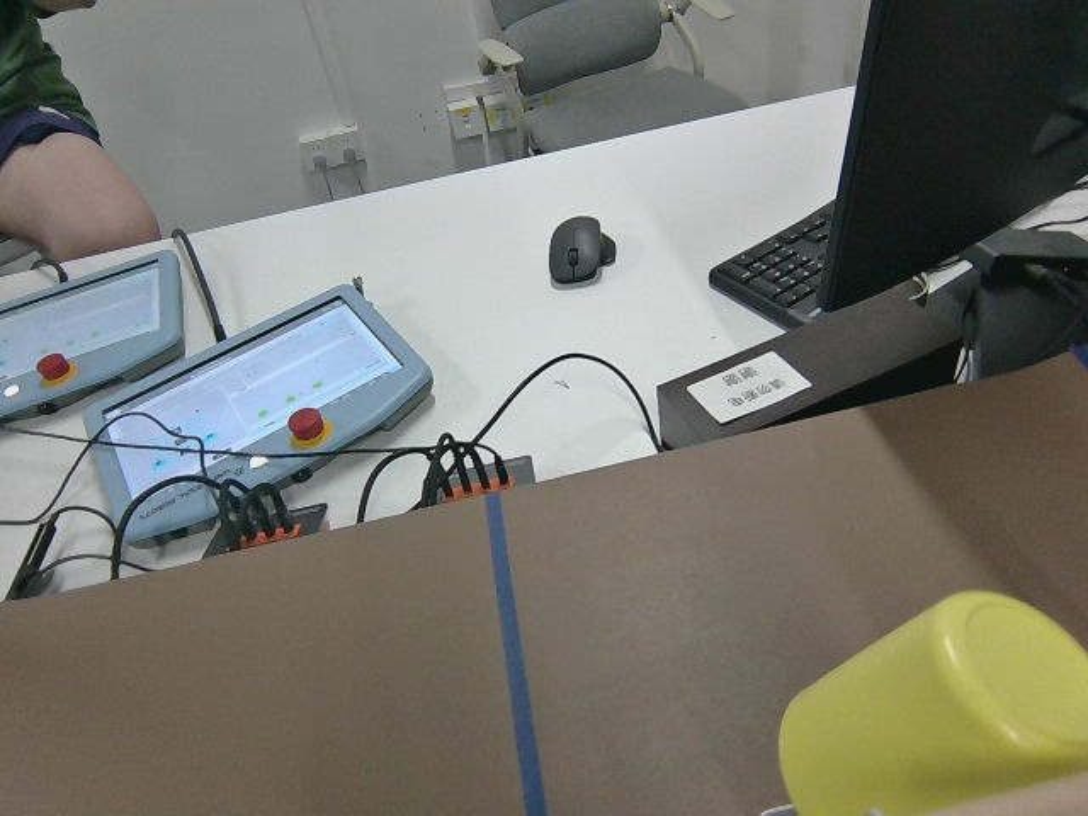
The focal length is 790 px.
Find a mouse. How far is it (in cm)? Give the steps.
Position in the image: (580, 250)
Opposite edges: (549, 255), (615, 245)
Size in the image = √((615 - 549)² + (255 - 245)²) = 67 px
Real size ≈ 7.7 cm
Depth = focal length × real size / size in the image = 790 × 7.7 / 67 = 90.8 cm
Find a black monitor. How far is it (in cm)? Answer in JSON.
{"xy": [969, 123], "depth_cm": 49.1}
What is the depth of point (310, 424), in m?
0.675
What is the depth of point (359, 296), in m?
0.841
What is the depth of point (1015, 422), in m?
0.490
